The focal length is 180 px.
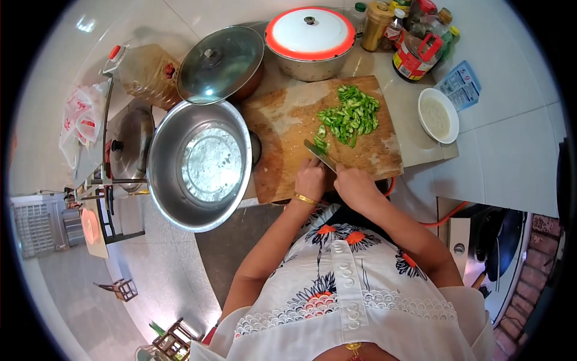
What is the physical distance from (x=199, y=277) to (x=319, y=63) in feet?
5.291

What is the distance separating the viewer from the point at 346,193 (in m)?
0.329

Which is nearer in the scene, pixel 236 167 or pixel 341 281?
pixel 341 281

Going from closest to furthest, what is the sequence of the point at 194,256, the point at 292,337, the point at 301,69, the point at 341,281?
the point at 292,337
the point at 341,281
the point at 301,69
the point at 194,256

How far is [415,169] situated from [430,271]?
0.647 m

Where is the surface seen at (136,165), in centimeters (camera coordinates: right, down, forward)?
(-48.6, -5.8, 43.1)

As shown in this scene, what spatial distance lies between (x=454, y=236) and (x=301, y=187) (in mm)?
705

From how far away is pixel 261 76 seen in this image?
18.43 inches

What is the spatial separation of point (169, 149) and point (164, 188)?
0.123 m

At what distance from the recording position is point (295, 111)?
45.1 cm

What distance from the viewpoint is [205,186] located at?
496mm

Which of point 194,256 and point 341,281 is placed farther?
point 194,256

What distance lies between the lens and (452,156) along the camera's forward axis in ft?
1.361

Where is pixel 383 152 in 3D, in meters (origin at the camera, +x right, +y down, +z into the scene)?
(0.240, -0.080, 0.428)

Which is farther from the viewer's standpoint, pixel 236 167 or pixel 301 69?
pixel 236 167

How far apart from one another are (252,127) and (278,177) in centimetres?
15.0

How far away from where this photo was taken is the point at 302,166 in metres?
0.391

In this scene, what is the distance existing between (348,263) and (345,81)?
443mm

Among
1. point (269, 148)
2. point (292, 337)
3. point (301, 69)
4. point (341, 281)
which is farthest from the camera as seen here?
point (269, 148)

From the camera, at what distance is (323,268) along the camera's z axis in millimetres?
231

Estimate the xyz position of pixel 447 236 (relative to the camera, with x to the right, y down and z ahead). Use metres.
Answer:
(0.667, 0.224, 0.545)

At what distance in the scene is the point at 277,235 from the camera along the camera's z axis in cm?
34.9

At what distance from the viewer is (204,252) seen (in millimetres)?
1242
